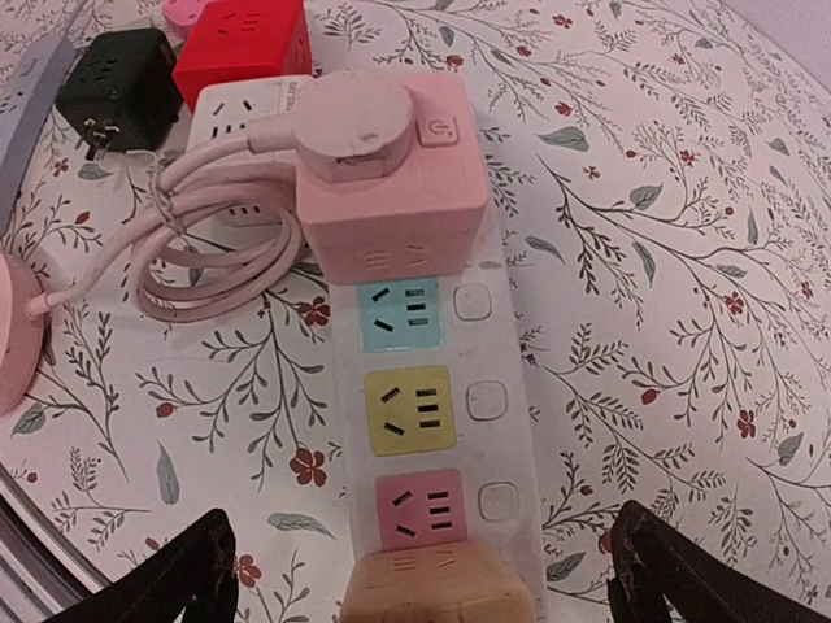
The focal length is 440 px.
- To slide the pink adapter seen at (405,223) toward the red cube socket, which way do I push it, left or right, from the camera's view?
- Left
- Looking from the camera, where would a wedge on the pink adapter stop it from drifting sideways into the red cube socket, right or left?
- Left
- A scanner reads this picture one horizontal line at a time, beginning with the bottom line. Which of the pink adapter or the red cube socket does it reach first?
- The pink adapter
- Rotate this image 180 degrees: would the pink adapter then appear higher than the red cube socket?
- Yes
